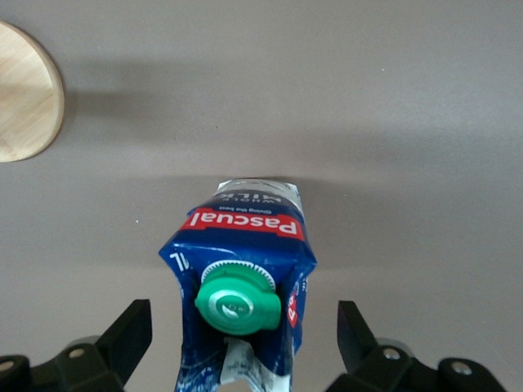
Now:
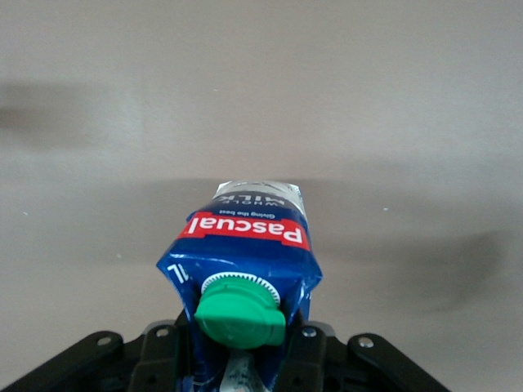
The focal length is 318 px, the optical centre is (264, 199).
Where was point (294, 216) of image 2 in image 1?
moved
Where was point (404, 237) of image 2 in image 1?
out of view
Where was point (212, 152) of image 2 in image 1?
[372, 150]
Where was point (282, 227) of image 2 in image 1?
moved
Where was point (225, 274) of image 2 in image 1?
moved
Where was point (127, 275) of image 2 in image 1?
hidden
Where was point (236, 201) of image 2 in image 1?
moved
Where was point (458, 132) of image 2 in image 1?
out of view
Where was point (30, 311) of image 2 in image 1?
hidden
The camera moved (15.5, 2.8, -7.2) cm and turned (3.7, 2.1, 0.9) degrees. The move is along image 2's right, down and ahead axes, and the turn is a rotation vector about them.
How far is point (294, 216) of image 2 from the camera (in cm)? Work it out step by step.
Match in image 1: it moved, so can't triangulate
Depth by eye ≈ 16.0 cm
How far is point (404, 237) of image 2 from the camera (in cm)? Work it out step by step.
Match in image 1: out of view, so can't triangulate
Depth by eye ≈ 40.9 cm
